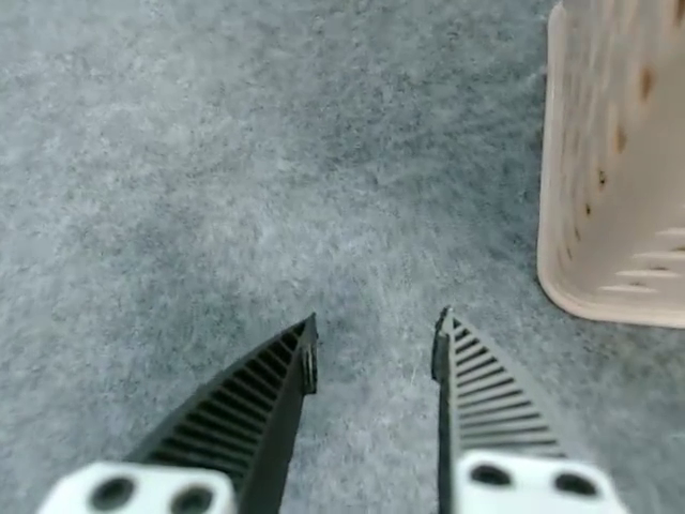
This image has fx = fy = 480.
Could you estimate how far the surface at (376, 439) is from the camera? Approximately 16 cm.
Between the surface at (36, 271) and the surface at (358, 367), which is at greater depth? The surface at (36, 271).
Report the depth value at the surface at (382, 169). Approximately 20 cm.
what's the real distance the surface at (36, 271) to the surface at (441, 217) Approximately 19 cm.
